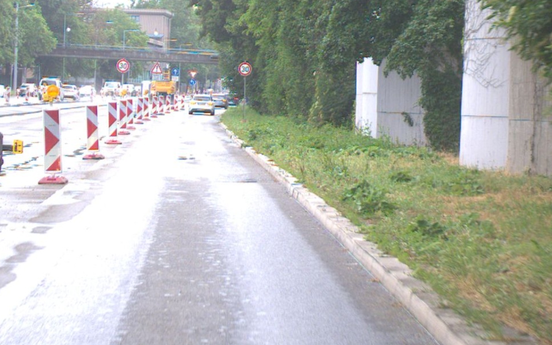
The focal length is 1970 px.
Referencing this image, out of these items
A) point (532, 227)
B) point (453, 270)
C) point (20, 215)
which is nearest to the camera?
point (453, 270)

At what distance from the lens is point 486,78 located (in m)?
39.2

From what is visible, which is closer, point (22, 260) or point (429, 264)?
point (429, 264)

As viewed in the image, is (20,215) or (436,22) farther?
(436,22)

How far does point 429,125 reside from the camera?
50.9 metres

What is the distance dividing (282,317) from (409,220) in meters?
8.25

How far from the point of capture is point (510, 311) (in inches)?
487

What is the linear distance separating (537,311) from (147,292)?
12.8 feet

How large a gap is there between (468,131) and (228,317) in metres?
33.2

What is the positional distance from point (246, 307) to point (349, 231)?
24.1 feet

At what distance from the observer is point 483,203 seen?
979 inches

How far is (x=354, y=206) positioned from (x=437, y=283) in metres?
9.92

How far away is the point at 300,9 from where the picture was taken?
73.8 metres

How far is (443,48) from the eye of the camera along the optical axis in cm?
4501

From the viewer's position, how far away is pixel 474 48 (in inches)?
1820

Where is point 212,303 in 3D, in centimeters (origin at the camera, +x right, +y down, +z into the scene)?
(-47, 95, 1442)

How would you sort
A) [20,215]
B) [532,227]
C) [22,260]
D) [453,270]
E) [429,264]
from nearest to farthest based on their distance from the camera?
[453,270] < [429,264] < [22,260] < [532,227] < [20,215]

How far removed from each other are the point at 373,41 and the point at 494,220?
26.0 metres

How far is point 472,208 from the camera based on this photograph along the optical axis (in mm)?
23643

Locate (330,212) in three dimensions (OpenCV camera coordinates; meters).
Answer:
(0.68, 0.50, 24.77)

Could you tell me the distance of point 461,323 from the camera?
1205 cm

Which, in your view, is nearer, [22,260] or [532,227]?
[22,260]

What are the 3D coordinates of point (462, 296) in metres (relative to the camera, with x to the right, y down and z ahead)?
(1.27, 0.84, 13.49)
